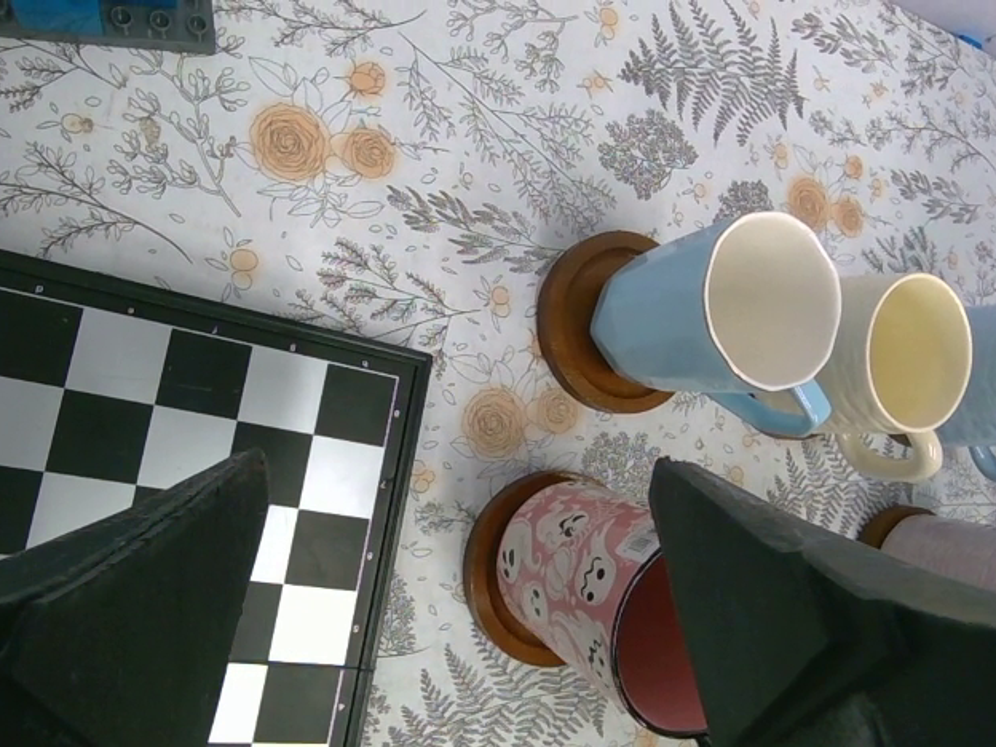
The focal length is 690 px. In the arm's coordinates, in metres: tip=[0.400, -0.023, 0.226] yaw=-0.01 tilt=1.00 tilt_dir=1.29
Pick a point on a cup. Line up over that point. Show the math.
Cup: pixel (680, 315)
Spot straight below the gripper: (306, 456)
Gap right in the image ≈ 0.150 m
Gap up in the image ≈ 0.066 m
Image right, in the arm's axes = (cos(yaw), sin(yaw)) = (cos(-0.01), sin(-0.01)) = (1.000, -0.010)
Image up, in the arm's axes = (-sin(yaw), cos(yaw)) = (0.010, 1.000)
Move = gap right × image right + gap up × image up = 0.150 × (1.000, -0.010) + 0.066 × (0.010, 1.000) = (0.151, 0.065) m
Target = tip + move = (0.400, -0.023) + (0.151, 0.065) = (0.551, 0.042) m
Length of the move = √(0.151² + 0.065²) = 0.164 m
Lined up to begin with (within 0.02 m)? 0.164 ≥ 0.02, so no
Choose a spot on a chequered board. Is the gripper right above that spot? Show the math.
Chequered board: pixel (3, 406)
Spot straight below the gripper: (306, 456)
Gap right in the image ≈ -0.123 m
Gap up in the image ≈ 0.021 m
Image right, in the arm's axes = (cos(yaw), sin(yaw)) = (cos(-0.01), sin(-0.01)) = (1.000, -0.010)
Image up, in the arm's axes = (-sin(yaw), cos(yaw)) = (0.010, 1.000)
Move = gap right × image right + gap up × image up = -0.123 × (1.000, -0.010) + 0.021 × (0.010, 1.000) = (-0.123, 0.022) m
Target = tip + move = (0.400, -0.023) + (-0.123, 0.022) = (0.277, -0.001) m
Length of the move = √((-0.123)² + 0.022²) = 0.125 m
Lined up (within 0.02 m)? 0.125 ≥ 0.02, so no
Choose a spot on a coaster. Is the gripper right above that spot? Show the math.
Coaster: pixel (588, 264)
Spot straight below the gripper: (306, 456)
Gap right in the image ≈ 0.160 m
Gap up in the image ≈ 0.111 m
Image right, in the arm's axes = (cos(yaw), sin(yaw)) = (cos(-0.01), sin(-0.01)) = (1.000, -0.010)
Image up, in the arm's axes = (-sin(yaw), cos(yaw)) = (0.010, 1.000)
Move = gap right × image right + gap up × image up = 0.160 × (1.000, -0.010) + 0.111 × (0.010, 1.000) = (0.161, 0.109) m
Target = tip + move = (0.400, -0.023) + (0.161, 0.109) = (0.561, 0.086) m
Length of the move = √(0.161² + 0.109²) = 0.194 m
Lined up (within 0.02 m)? 0.194 ≥ 0.02, so no
